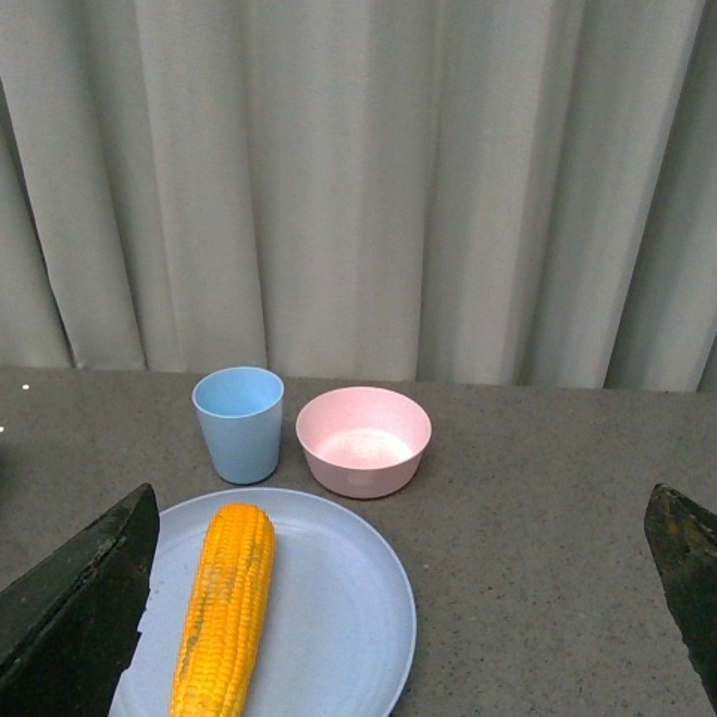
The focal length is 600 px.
**If you stood in front of the camera facing into its lens, which hand would be on the side of the corn: right or left?**
right

**Relative to the corn, is a leftward gripper move in the camera view a move away from or toward it?**
toward

